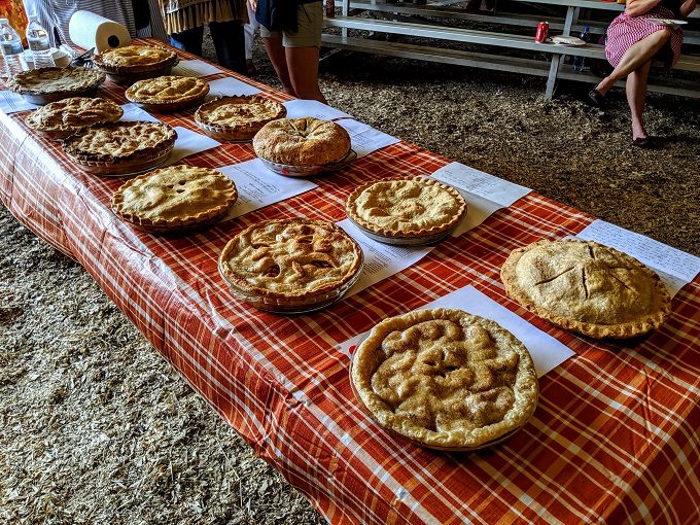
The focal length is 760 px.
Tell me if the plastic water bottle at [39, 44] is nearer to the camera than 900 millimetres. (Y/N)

N.

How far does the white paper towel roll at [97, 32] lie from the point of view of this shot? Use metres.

2.459 metres or so.

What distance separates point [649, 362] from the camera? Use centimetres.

I'd say 131.4 centimetres.

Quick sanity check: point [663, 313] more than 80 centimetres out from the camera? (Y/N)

Y.

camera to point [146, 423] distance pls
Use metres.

It's about 1.894 metres away.

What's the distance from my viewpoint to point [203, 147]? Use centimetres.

The depth is 191.6 centimetres.

